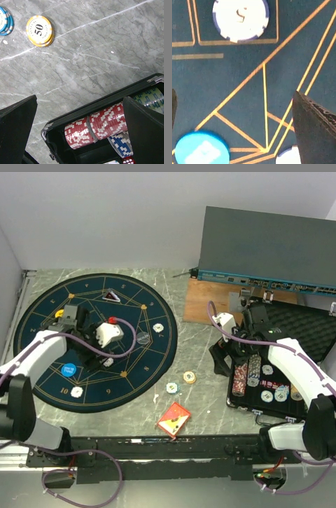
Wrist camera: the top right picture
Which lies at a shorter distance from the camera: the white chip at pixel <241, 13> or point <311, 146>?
Going with point <311, 146>.
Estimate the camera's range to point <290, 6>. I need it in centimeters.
It's 17.5 centimeters away.
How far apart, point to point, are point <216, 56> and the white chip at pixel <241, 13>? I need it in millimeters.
40 millimeters or so.
